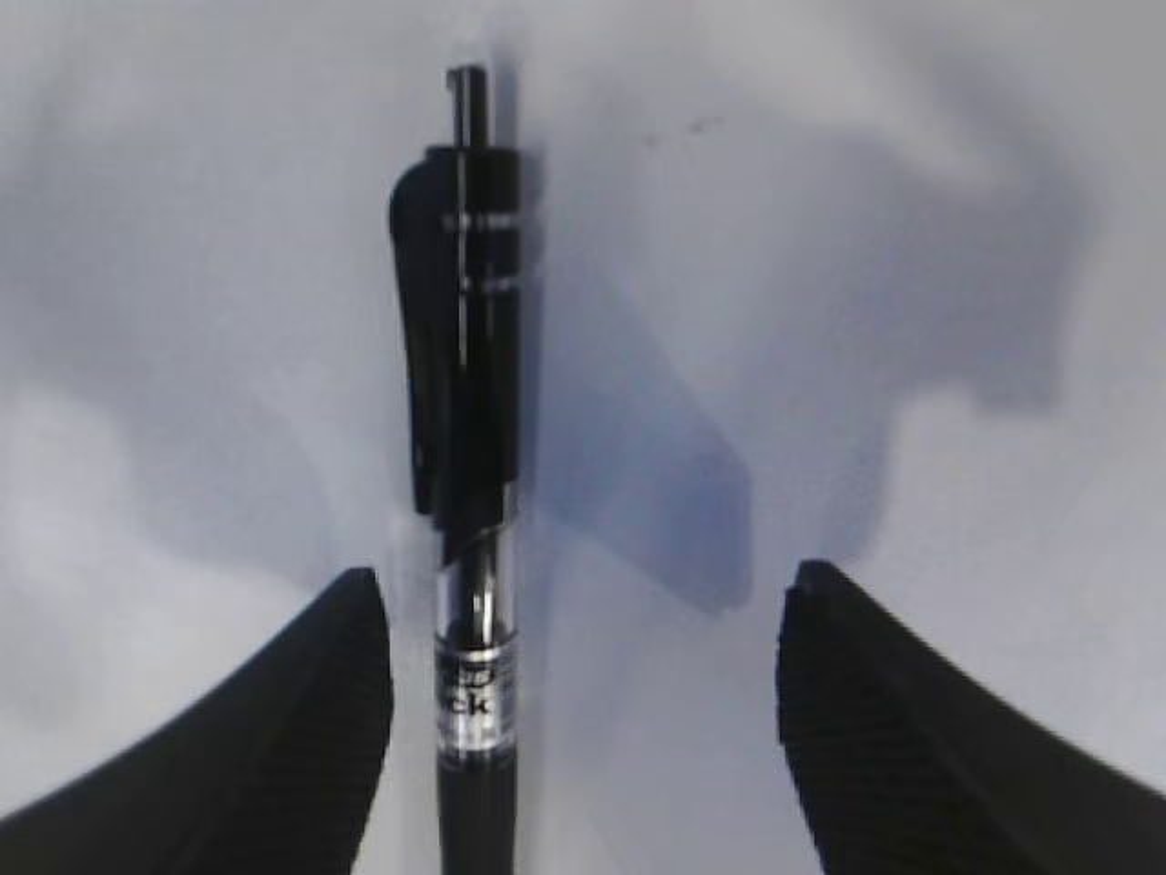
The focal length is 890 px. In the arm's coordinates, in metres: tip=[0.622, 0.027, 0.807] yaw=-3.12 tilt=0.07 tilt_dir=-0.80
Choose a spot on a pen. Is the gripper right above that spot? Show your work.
Pen: at (470, 474)
Going straight down, the gripper lands at: (579, 558)
Error right in the picture ~ -0.015 m
Error up in the picture ~ 0.016 m
Picture right, in the arm's axes = (cos(yaw), sin(yaw)) = (cos(-3.12), sin(-3.12)) = (-1.000, -0.022)
Picture up, in the arm's axes = (-sin(yaw), cos(yaw)) = (0.022, -1.000)
Move = error right * picture right + error up * picture up = -0.015 * (-1.000, -0.022) + 0.016 * (0.022, -1.000) = (0.015, -0.016) m
Target = tip + move = (0.622, 0.027) + (0.015, -0.016) = (0.637, 0.011) m
Distance to move = sqrt(0.015**2 + (-0.016)**2) = 0.022 m
Lined up (within 0.02 m)? 0.022 >= 0.02, so no
